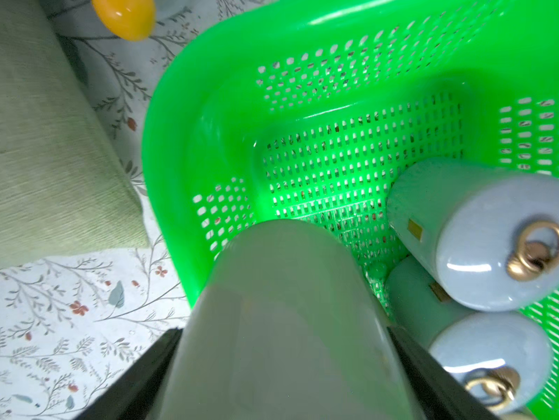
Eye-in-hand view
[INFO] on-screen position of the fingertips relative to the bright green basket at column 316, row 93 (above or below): below
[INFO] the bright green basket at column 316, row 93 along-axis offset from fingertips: 11.7cm
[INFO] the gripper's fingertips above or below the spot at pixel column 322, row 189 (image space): below
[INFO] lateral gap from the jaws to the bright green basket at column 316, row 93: right by 1.6cm
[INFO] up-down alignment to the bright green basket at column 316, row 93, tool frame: up by 8.0cm
